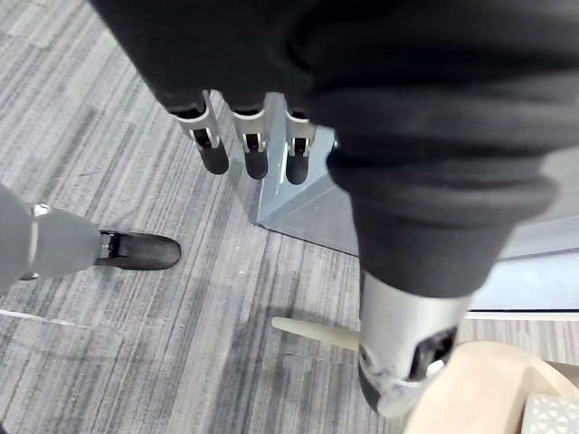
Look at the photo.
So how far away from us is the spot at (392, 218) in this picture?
5.9 cm
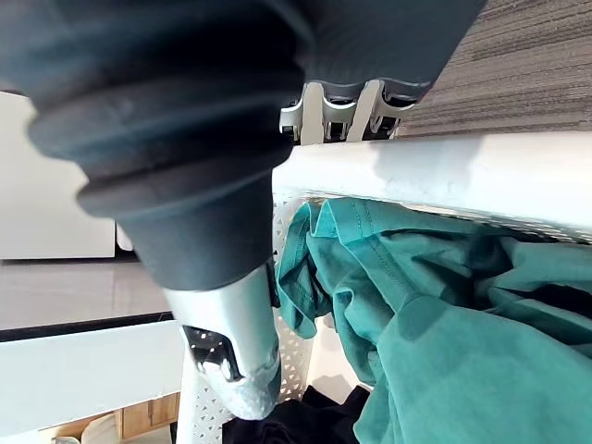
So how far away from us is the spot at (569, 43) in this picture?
46.1 cm
